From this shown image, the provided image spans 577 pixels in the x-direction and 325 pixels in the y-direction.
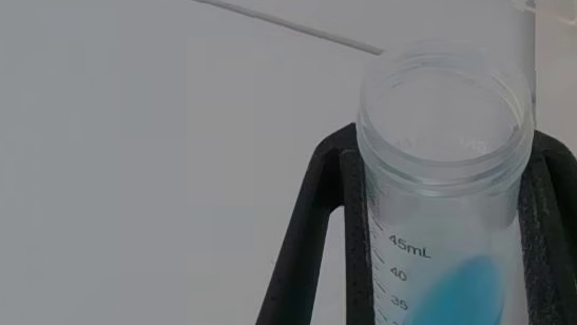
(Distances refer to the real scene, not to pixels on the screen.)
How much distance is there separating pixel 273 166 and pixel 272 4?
0.107 metres

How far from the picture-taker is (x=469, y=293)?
127 millimetres

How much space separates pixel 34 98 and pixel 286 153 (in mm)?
136

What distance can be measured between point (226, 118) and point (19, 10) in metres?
0.123

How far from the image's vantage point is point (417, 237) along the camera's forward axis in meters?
0.118

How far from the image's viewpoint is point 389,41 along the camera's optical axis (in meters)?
0.449

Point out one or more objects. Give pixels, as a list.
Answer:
- clear blue-pigment test tube (443,265)

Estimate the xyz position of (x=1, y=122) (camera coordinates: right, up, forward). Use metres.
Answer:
(-0.143, 0.020, 0.367)

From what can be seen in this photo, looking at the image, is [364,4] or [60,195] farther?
[364,4]

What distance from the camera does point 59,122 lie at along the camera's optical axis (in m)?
0.374

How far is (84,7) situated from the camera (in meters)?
0.398

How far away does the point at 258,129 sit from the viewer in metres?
0.403

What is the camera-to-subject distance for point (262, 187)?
39.2 centimetres

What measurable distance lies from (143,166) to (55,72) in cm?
6.8

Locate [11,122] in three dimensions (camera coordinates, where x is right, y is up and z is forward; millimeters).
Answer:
(-139, 20, 368)

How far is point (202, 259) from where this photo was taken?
0.369 metres
